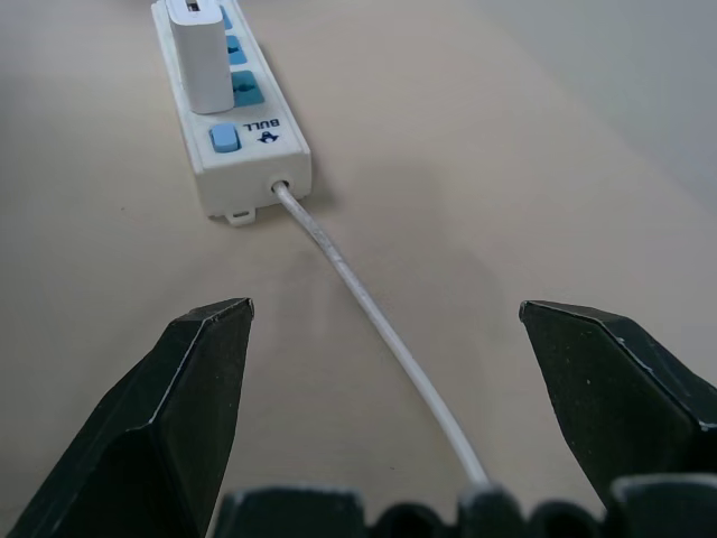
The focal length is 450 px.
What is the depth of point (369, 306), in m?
0.215
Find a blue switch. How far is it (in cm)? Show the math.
Position in the image: (225, 140)
Opposite edges: (211, 142), (238, 135)
Span in pixels = sqrt((238 - 211)**2 + (142 - 135)**2) = 28 px
Physical span ~ 1.4 cm
Depth = focal length * physical span / span in pixels = 450 * 1.4 / 28 = 22.5 cm
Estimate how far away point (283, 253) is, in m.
0.234
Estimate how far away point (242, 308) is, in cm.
9.9
